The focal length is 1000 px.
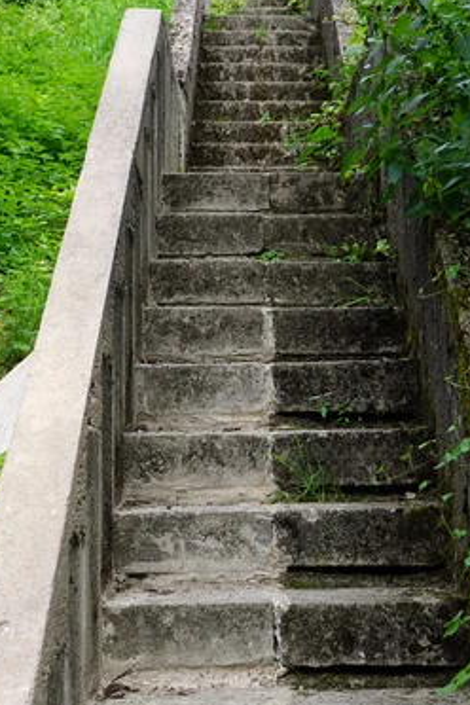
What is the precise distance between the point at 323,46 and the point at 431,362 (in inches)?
187

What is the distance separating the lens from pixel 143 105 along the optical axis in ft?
14.1

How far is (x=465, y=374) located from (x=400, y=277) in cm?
134

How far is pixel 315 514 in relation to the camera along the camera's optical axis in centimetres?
345

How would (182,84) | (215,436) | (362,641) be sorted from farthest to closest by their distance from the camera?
(182,84)
(215,436)
(362,641)

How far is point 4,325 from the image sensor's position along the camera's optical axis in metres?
4.60

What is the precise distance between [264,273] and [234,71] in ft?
10.9

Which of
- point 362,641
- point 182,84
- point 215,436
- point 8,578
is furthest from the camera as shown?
point 182,84

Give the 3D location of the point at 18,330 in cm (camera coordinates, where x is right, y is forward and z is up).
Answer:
(-97, 451, 10)

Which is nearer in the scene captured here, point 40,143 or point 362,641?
point 362,641

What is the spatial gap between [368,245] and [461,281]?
1482mm

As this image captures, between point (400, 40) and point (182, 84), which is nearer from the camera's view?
point (400, 40)

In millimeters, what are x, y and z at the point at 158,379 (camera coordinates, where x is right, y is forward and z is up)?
(-309, 4049, -111)

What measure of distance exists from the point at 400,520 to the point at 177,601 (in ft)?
2.71

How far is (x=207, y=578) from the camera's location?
339 centimetres

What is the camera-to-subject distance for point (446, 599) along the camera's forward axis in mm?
3156

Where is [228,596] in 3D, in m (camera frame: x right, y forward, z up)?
(-0.02, 3.22, -0.78)

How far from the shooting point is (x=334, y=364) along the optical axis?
4050mm

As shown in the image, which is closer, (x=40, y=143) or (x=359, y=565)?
(x=359, y=565)

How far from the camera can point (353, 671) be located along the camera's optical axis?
311 centimetres

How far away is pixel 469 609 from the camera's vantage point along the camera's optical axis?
309 centimetres

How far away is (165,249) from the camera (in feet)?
16.0

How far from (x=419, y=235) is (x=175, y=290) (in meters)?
1.22
